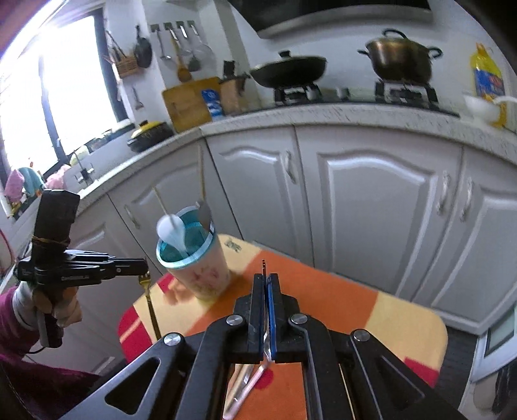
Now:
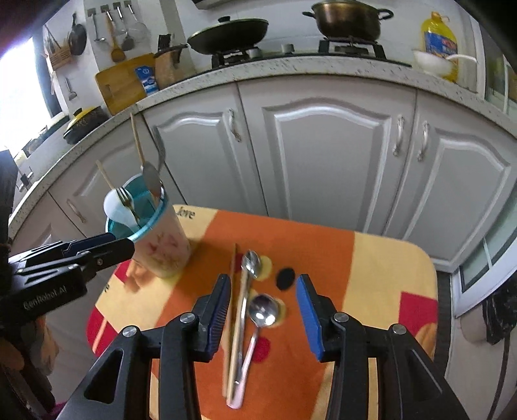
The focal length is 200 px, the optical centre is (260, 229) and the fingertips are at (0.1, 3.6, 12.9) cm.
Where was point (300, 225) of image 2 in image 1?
[330, 275]
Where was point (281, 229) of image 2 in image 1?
[312, 277]
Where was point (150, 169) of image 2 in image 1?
[204, 206]
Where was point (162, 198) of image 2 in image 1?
[212, 232]
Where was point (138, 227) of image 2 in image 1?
[187, 254]
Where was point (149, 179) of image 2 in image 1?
[202, 214]
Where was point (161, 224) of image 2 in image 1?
[207, 257]
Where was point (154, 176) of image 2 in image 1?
[207, 213]
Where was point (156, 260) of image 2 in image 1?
[197, 286]
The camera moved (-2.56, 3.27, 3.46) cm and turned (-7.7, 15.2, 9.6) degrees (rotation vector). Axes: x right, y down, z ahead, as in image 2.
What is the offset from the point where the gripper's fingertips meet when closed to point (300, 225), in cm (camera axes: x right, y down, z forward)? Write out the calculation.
In image 1: (330, 275)
Lens distortion: too large to triangulate
Estimated depth ≈ 33.8 cm
Right of the camera ≈ 7.0 cm
Down from the camera ≈ -0.8 cm
Offset = (right, down, depth) - fingertips = (7.0, -0.8, 33.8) - (0.1, 3.6, 12.9) = (6.9, -4.4, 20.9) cm
If I closed now, would that point be between the fingertips? no
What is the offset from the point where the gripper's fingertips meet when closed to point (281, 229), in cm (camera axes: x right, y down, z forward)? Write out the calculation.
In image 1: (312, 277)
Lens distortion: too large to triangulate
Estimated depth ≈ 33.9 cm
Right of the camera ≈ 3.7 cm
Down from the camera ≈ 0.1 cm
Offset = (right, down, depth) - fingertips = (3.7, 0.1, 33.9) - (0.1, 3.6, 12.9) = (3.6, -3.5, 21.0) cm
If I closed now, would that point be between the fingertips? no
